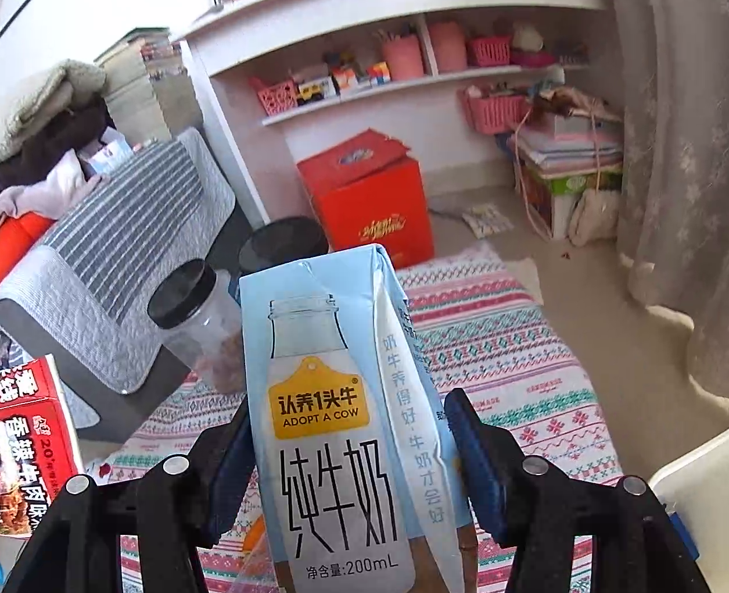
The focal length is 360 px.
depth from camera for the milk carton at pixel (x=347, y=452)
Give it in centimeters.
8.9
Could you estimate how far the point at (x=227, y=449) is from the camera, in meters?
0.081
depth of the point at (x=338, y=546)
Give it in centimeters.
7.6
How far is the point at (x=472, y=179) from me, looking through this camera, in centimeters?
117.0
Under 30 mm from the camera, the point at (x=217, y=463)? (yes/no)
no
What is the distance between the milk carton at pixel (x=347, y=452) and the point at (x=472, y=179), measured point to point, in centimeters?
123.2
